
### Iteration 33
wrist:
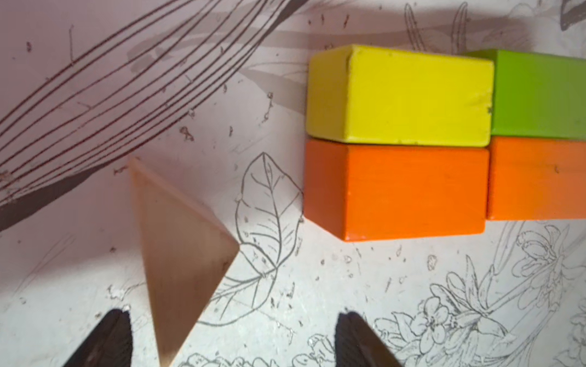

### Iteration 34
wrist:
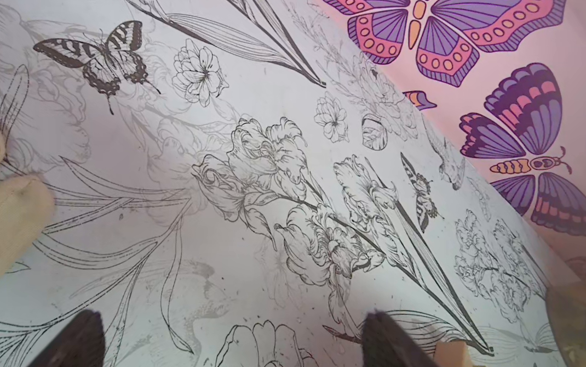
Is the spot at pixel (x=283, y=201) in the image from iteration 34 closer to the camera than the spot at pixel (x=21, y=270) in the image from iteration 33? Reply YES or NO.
NO
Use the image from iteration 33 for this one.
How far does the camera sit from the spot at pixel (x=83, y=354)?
7.8 cm
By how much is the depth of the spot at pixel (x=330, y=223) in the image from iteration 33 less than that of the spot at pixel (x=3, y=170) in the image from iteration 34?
5.3 cm
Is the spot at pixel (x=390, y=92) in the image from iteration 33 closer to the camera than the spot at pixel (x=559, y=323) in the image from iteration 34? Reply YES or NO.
YES
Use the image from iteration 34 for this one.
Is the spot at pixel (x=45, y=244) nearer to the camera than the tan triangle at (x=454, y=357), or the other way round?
the spot at pixel (x=45, y=244)
